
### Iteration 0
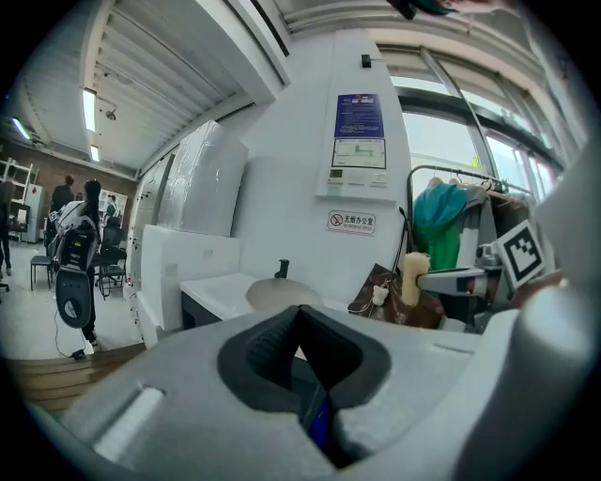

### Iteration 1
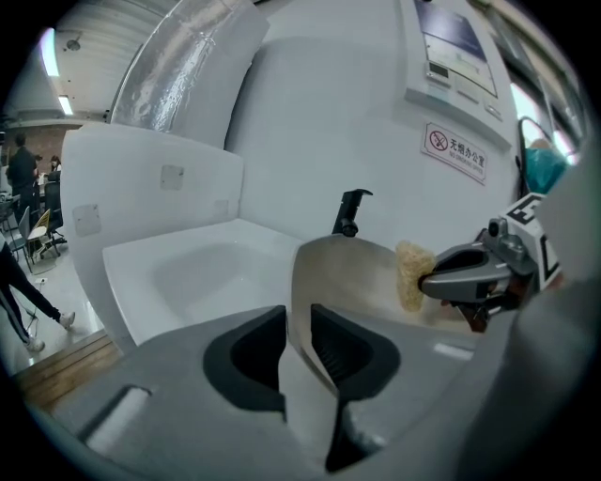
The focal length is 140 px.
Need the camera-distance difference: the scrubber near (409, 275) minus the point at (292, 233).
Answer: -33.6 cm
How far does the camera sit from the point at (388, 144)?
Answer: 32.4 cm
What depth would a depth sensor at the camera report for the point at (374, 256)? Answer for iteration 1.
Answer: 26.6 cm
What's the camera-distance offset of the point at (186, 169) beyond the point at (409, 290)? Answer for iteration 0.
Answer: 45.3 cm
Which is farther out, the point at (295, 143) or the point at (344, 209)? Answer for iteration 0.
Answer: The point at (295, 143)
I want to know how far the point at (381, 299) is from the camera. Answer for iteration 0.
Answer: 50.2 cm
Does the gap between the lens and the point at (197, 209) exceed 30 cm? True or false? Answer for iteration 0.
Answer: True
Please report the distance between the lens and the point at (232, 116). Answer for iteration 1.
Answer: 44.8 cm
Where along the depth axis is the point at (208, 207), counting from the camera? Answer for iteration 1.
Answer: 38.6 cm
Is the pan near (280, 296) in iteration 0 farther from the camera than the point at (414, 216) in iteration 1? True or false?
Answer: True
